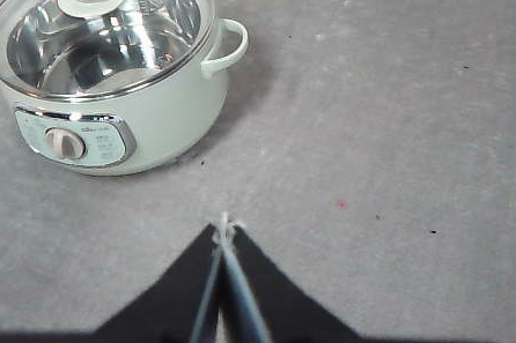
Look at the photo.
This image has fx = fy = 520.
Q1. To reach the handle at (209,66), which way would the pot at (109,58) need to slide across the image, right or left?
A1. Right.

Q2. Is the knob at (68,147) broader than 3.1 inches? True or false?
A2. False.

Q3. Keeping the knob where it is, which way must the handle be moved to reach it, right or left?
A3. Left.

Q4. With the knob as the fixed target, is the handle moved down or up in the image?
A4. Down.

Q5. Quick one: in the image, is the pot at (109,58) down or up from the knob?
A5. Up.

